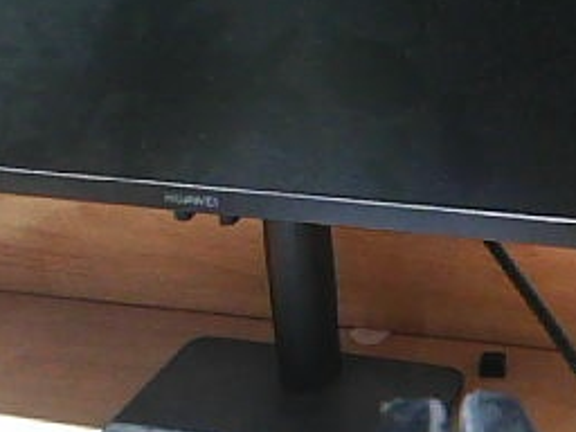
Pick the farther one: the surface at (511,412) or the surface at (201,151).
the surface at (201,151)
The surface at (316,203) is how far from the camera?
approximately 47.5 cm
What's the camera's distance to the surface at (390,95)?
approximately 44.5 cm
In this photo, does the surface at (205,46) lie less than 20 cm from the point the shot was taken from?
no
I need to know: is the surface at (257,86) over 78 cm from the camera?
no
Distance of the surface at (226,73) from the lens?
approximately 47.2 cm
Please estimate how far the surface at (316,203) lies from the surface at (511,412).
approximately 36.7 cm
